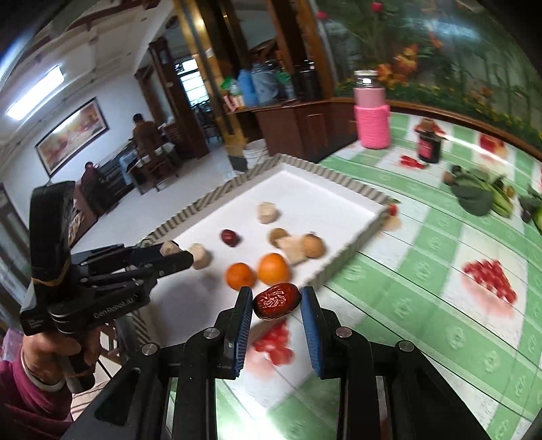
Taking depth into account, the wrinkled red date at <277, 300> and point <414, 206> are 0.267 metres apart.
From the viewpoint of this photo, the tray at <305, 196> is 0.318 metres away.
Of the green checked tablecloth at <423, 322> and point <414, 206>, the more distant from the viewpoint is point <414, 206>.
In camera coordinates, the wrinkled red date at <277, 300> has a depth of 0.111 metres.
